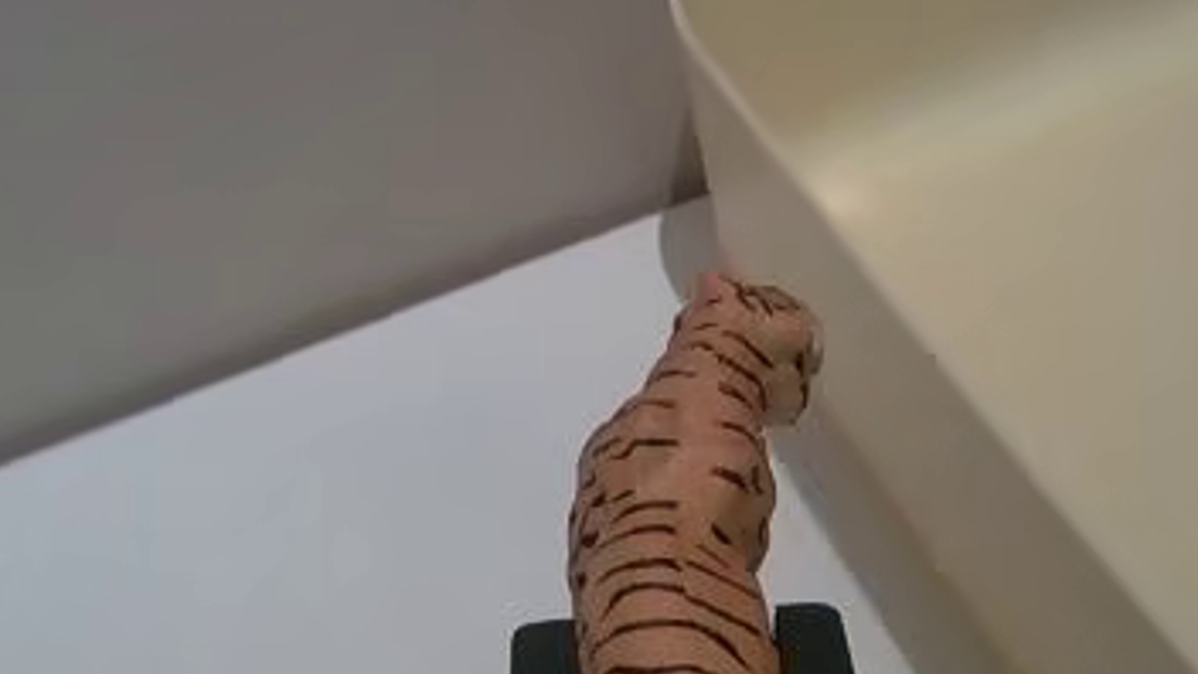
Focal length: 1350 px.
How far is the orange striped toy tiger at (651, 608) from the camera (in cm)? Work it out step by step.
Real span ≈ 2.4 cm
Edges: (574, 606), (771, 612)
Apparent span = sqrt((771 - 574)^2 + (612 - 606)^2) = 197 px
Distance from the camera = focal length * real span / apparent span = 1350 * 2.4 / 197 = 16.4 cm
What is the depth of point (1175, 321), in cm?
30.0
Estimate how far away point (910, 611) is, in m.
0.268
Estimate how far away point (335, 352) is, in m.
0.330
